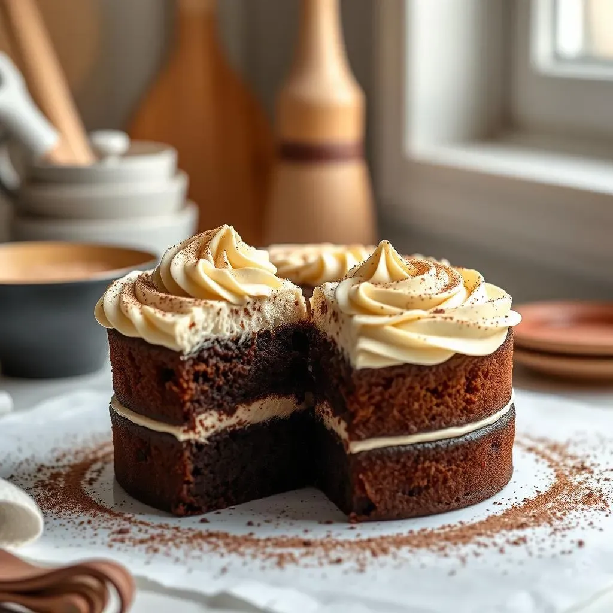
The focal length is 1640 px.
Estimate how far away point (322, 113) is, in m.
0.92
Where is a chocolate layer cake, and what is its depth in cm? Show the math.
Location: (307, 379)
Edges: (111, 364), (510, 391)
Size in pixels = sqrt((510 - 111)**2 + (391 - 364)**2) = 400 px
Real size ~ 15.6 cm
Distance from the camera = focal length * real size / size in pixels = 1640 * 15.6 / 400 = 64.0 cm
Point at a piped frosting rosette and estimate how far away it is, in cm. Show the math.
Location: (200, 294)
Edges: (95, 312), (297, 288)
Size in pixels = sqrt((297 - 95)**2 + (312 - 288)**2) = 203 px
Real size ~ 8.0 cm
Distance from the camera = focal length * real size / size in pixels = 1640 * 8.0 / 203 = 64.6 cm
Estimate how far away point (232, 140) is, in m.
1.03
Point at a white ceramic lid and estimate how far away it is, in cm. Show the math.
Location: (113, 161)
Edges: (26, 172), (176, 155)
Size in pixels = sqrt((176 - 26)**2 + (172 - 155)**2) = 151 px
Real size ~ 8.1 cm
Distance from the camera = focal length * real size / size in pixels = 1640 * 8.1 / 151 = 88.0 cm
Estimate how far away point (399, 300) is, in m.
0.63
